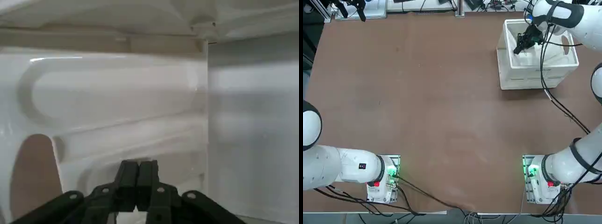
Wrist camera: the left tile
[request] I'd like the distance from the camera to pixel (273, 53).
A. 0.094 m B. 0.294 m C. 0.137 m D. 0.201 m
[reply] D
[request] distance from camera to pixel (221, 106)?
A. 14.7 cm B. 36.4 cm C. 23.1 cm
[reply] C
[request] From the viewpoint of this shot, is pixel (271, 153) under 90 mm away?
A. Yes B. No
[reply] B
